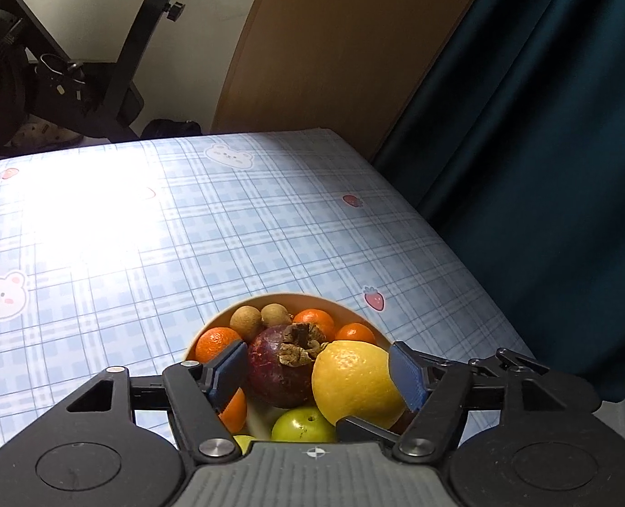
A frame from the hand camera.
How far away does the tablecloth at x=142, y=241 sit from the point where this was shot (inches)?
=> 10.7 in
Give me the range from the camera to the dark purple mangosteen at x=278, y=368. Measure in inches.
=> 7.5 in
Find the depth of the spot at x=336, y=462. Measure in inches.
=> 2.1 in
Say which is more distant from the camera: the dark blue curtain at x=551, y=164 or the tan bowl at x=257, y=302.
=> the dark blue curtain
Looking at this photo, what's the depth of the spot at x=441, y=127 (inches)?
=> 21.4 in
